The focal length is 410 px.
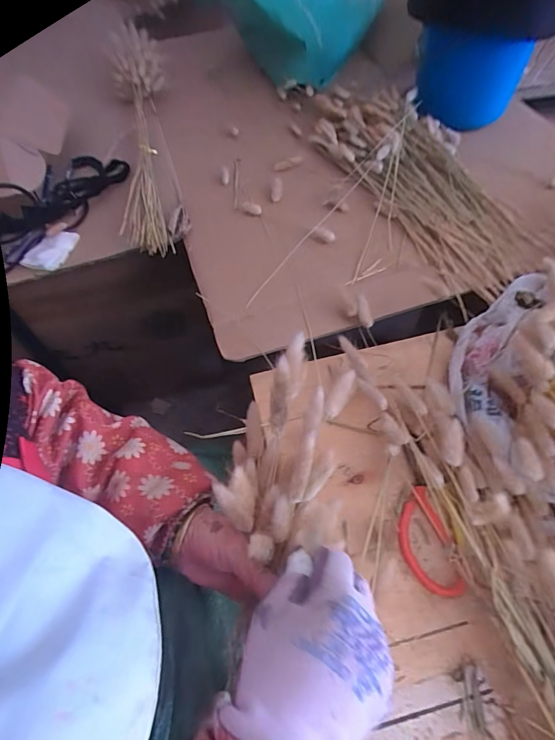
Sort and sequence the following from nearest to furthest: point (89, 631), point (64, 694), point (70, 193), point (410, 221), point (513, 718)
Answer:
point (64, 694) < point (89, 631) < point (513, 718) < point (410, 221) < point (70, 193)

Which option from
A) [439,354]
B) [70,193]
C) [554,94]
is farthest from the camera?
[554,94]

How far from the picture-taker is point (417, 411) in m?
0.431

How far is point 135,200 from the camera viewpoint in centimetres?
58.3

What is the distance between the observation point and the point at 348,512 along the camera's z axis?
1.365ft

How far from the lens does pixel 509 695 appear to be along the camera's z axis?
1.096 feet

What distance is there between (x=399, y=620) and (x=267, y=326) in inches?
13.20

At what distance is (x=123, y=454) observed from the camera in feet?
1.156

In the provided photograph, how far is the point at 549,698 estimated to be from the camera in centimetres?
29.4

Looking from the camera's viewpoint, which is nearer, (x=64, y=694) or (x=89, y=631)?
(x=64, y=694)

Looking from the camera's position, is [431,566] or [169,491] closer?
[169,491]

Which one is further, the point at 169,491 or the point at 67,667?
the point at 169,491

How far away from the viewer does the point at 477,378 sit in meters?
0.456

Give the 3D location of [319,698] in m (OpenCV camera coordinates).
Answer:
(0.021, 0.165, 0.206)

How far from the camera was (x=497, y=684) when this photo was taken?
340 mm

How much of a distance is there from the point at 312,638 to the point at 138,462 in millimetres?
204

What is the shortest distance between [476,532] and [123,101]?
888 mm

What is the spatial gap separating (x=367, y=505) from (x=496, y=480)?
12.3 centimetres

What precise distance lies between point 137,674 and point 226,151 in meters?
0.811

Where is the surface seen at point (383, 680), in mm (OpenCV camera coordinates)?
(58, 168, 222)

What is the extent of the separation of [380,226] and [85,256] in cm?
43.0

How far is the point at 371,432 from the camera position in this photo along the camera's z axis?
1.507 feet

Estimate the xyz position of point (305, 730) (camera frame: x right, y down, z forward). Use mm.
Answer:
(14, 175, 199)
